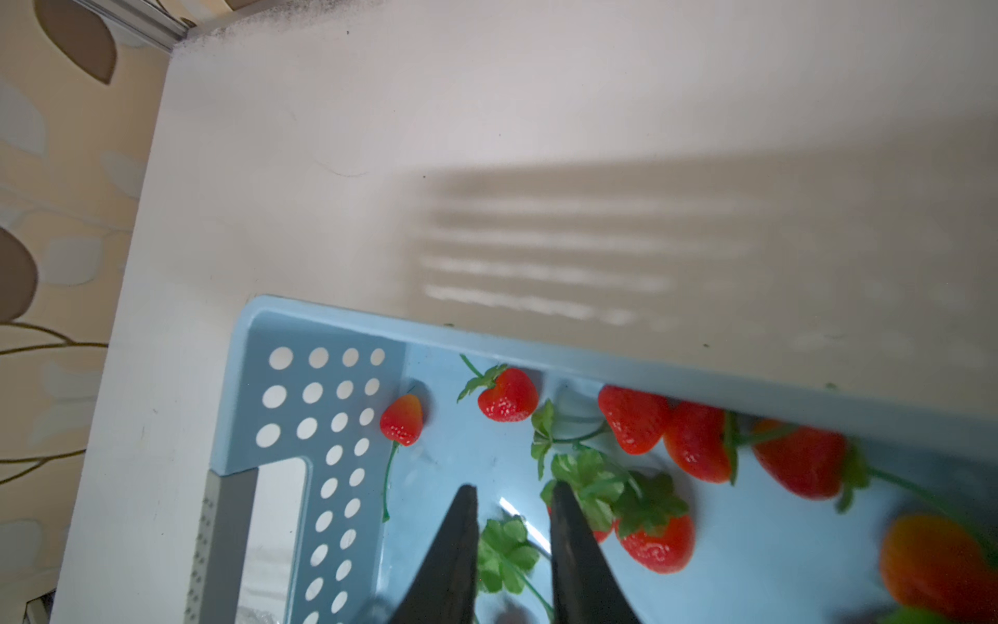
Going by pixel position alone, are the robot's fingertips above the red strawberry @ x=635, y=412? no
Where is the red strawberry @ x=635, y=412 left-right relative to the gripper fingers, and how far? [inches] right 1.9 inches
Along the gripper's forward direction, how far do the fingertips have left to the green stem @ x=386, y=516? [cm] roughly 6.0 centimeters
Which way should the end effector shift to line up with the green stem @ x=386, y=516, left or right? left
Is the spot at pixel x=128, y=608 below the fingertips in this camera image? yes
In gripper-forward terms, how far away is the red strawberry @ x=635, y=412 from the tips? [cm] roughly 3.6 centimeters
